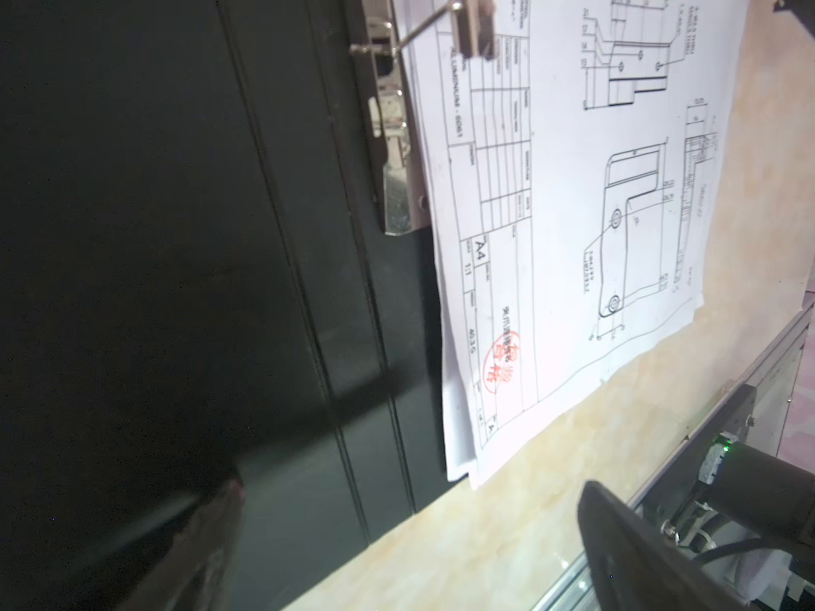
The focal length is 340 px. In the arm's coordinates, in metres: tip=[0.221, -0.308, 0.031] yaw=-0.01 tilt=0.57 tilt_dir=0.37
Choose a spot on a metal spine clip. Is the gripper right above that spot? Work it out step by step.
Metal spine clip: pixel (395, 174)
Where the gripper would land: (367, 450)
Offset right in the image ≈ 0.011 m
Offset up in the image ≈ 0.081 m
Image right, in the arm's axes = (cos(yaw), sin(yaw)) = (cos(-0.01), sin(-0.01)) = (1.000, -0.010)
Image up, in the arm's axes = (-sin(yaw), cos(yaw)) = (0.010, 1.000)
Move = offset right × image right + offset up × image up = 0.011 × (1.000, -0.010) + 0.081 × (0.010, 1.000) = (0.012, 0.081) m
New position = tip + move = (0.221, -0.308) + (0.012, 0.081) = (0.233, -0.227) m
Length of the move = √(0.012² + 0.081²) = 0.082 m
Lined up (within 0.02 m)? 0.082 ≥ 0.02, so no
